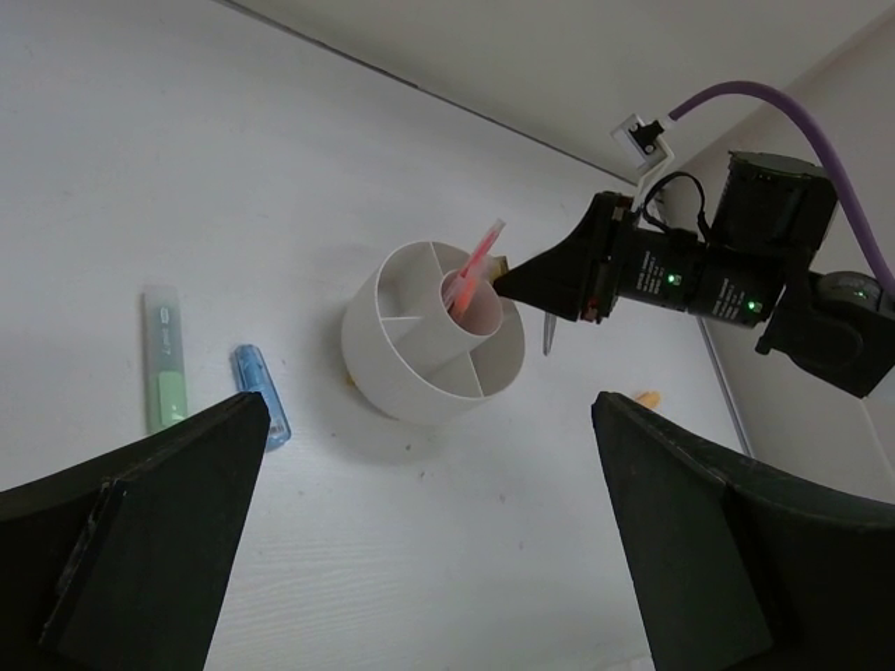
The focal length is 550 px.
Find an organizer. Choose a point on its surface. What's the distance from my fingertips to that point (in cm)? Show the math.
Where the fingertips would meet: pixel (429, 403), depth ~ 14.9 cm
Organizer: pixel (434, 357), depth ~ 45.5 cm
Forward = object depth - fingertip depth = 45.5 - 14.9 = 30.6 cm
Right of the fingertips ~ -0.8 cm
Down from the fingertips ~ -0.5 cm
Total distance = sqrt(forward**2 + right**2 + down**2) = sqrt(30.6**2 + (-0.8)**2 + (-0.5)**2) = 30.6 cm
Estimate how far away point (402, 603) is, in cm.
42.5
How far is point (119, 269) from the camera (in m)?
0.41
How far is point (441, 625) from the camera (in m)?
0.43
